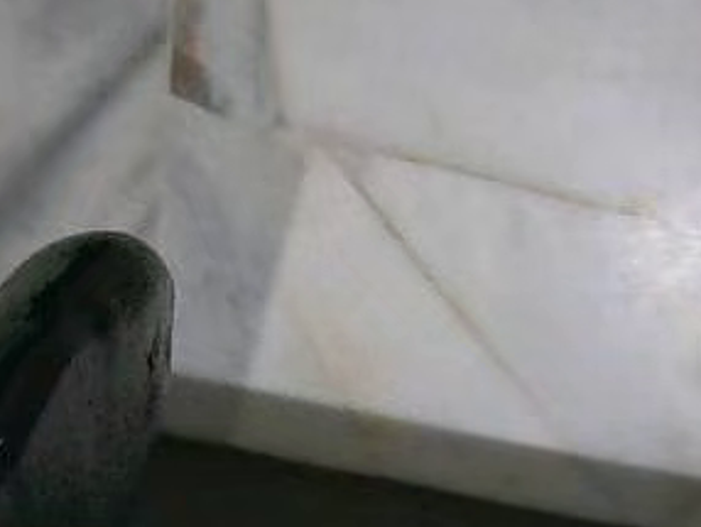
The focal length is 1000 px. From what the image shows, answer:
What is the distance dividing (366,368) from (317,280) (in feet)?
0.234

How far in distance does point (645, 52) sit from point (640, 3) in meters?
0.030

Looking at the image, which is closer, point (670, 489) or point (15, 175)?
point (670, 489)

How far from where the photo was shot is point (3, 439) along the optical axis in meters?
0.070

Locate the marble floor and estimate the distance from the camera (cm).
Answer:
(471, 123), 64.7 cm

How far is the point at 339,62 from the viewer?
2.207 ft

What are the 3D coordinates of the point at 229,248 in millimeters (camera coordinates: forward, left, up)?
(733, 87, 11)

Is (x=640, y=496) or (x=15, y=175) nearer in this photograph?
(x=640, y=496)

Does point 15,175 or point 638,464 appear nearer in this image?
point 638,464

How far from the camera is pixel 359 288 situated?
69.8 centimetres

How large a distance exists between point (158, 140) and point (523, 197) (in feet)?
0.892

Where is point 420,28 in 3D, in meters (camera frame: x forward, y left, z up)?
(0.647, -0.046, 0.153)

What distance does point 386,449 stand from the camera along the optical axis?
714mm

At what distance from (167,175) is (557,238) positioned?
0.288 meters

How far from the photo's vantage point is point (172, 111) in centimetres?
72.9

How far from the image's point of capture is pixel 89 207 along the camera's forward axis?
0.772 m

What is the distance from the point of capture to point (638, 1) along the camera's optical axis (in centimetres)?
58.9

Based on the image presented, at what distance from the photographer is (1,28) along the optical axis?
775 mm
